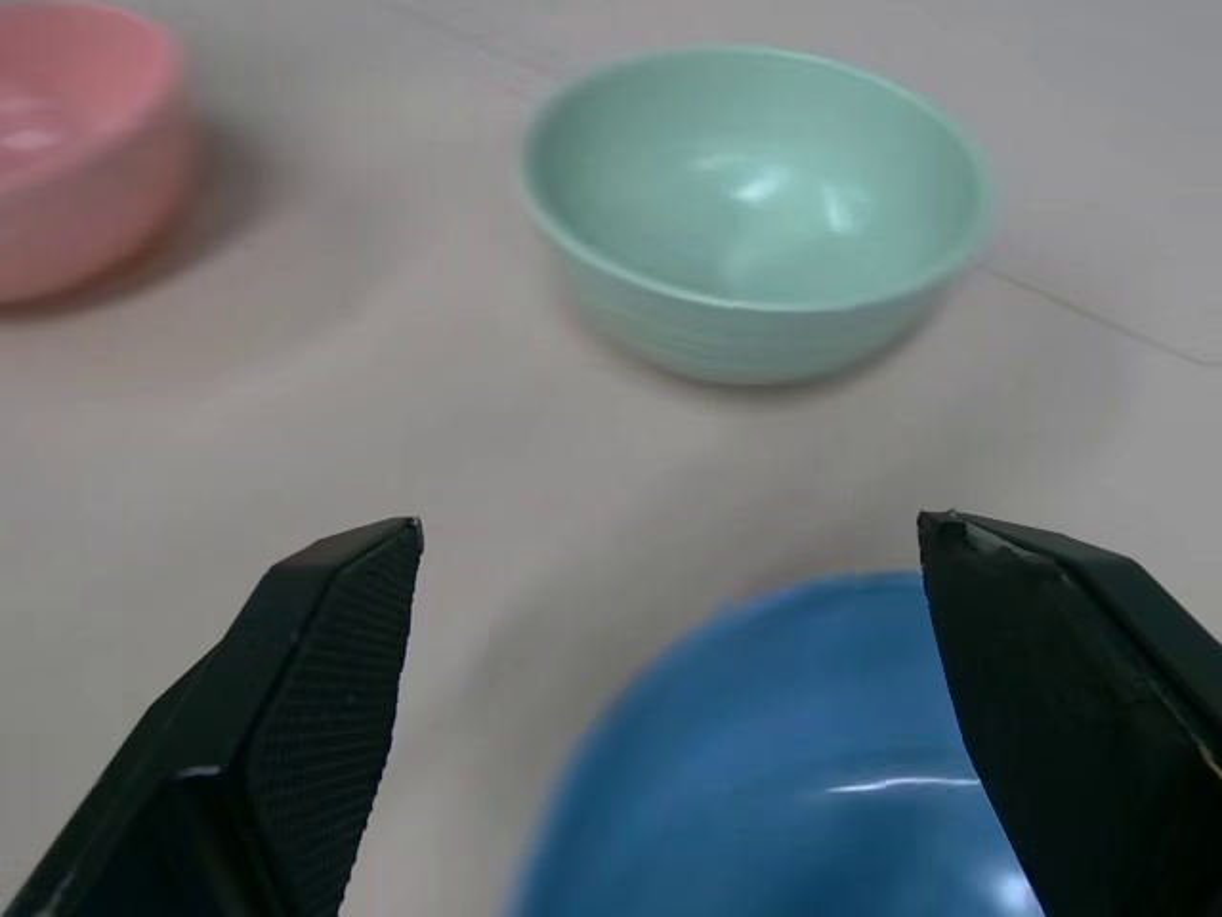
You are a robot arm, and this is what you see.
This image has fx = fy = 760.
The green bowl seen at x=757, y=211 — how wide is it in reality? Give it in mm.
From the image, the width of the green bowl seen at x=757, y=211 is estimated at 118 mm.

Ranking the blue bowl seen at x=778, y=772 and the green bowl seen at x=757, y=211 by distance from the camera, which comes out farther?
Of the two, the blue bowl seen at x=778, y=772 and the green bowl seen at x=757, y=211, the farther is the green bowl.

